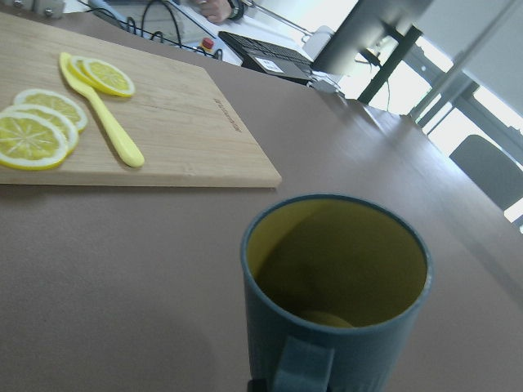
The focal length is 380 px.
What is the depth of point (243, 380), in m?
0.277
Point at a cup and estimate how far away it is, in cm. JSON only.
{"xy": [338, 271], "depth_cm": 19.6}
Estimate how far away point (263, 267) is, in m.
0.193
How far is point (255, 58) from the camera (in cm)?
96.2
